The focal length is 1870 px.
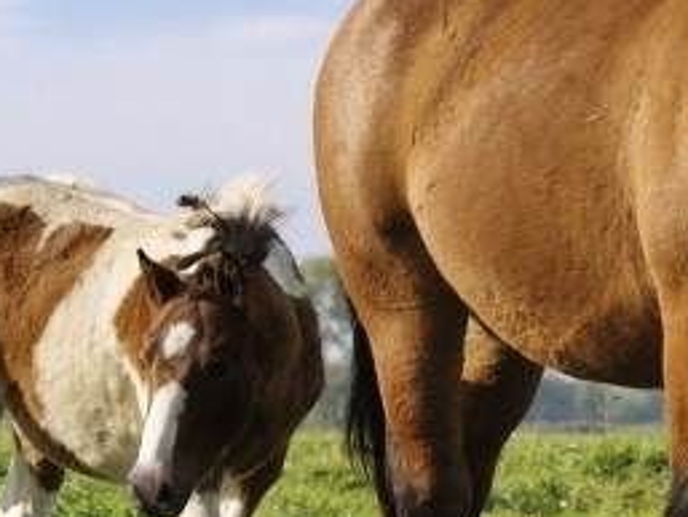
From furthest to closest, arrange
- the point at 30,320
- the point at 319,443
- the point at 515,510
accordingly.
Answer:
1. the point at 319,443
2. the point at 515,510
3. the point at 30,320

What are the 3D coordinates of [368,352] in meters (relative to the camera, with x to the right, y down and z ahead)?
(0.08, 0.32, 6.39)

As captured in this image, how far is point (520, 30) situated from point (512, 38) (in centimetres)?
3

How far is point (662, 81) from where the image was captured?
434 cm

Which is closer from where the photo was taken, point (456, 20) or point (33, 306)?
point (456, 20)

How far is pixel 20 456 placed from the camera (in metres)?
8.10

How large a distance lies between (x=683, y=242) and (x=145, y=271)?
10.9 ft

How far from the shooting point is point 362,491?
548 inches

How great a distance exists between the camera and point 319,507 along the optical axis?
12.9 meters

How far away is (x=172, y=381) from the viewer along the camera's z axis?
22.1 ft

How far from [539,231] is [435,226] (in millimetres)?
480

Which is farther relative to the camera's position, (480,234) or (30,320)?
(30,320)

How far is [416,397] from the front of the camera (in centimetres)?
548

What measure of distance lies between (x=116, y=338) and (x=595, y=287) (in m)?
3.26

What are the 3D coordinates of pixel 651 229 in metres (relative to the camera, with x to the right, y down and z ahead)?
(0.69, -0.07, 4.19)

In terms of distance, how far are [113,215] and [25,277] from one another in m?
0.51

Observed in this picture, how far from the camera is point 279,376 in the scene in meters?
7.20

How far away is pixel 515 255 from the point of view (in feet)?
15.7

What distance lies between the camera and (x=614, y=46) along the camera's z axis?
4707 mm

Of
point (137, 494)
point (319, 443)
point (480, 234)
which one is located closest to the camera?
point (480, 234)

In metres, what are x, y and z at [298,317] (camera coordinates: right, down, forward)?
(-0.18, 0.24, 7.53)

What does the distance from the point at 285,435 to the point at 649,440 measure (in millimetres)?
8126
